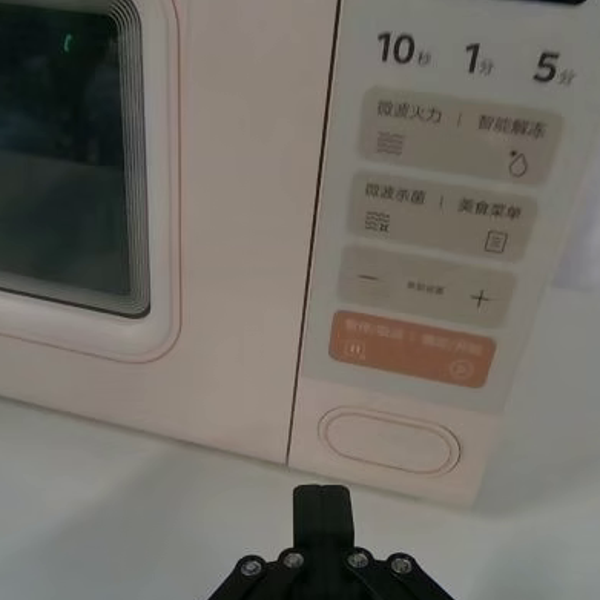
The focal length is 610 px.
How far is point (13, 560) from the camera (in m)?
0.23
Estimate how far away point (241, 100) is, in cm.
19.1
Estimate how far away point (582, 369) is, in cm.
36.9
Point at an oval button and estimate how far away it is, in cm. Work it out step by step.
Location: (375, 438)
Edges: (322, 426), (459, 456)
Span in pixels = √((459 − 322)² + (456 − 426)²) = 140 px
Actual span ≈ 5.6 cm
Depth = focal length × actual span ÷ span in pixels = 610 × 5.6 ÷ 140 = 24.4 cm
